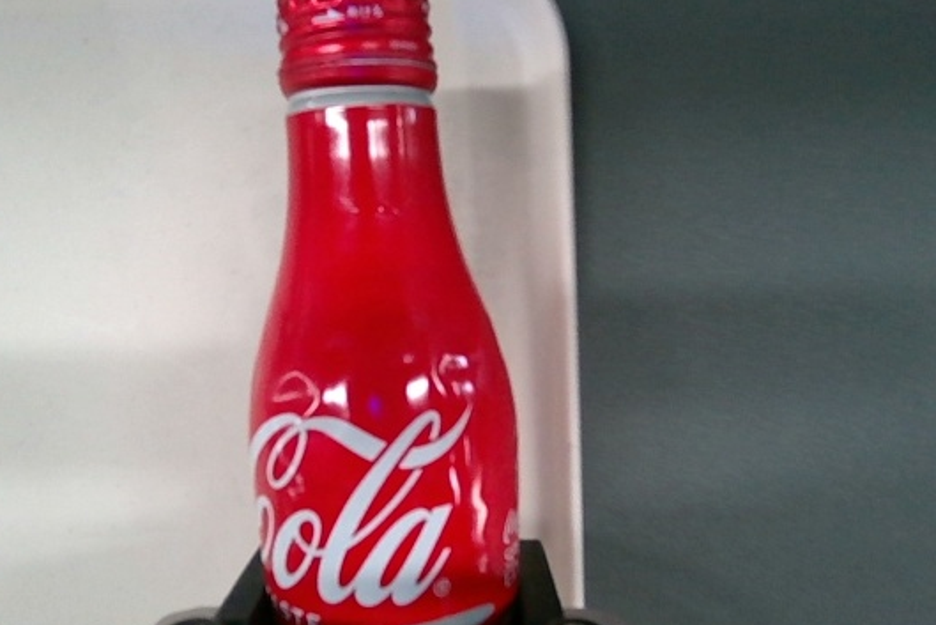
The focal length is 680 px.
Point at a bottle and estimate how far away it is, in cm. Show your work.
Pixel: (383, 409)
Opposite edges: (255, 366), (505, 366)
Apparent size = 505 - 255 = 250 px
Physical size: about 4.4 cm
Depth = focal length * physical size / apparent size = 680 * 4.4 / 250 = 12.0 cm
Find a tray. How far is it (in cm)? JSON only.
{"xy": [76, 162], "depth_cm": 17.6}
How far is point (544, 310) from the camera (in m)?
0.182
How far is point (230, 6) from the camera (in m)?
0.173
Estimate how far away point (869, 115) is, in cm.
18.1
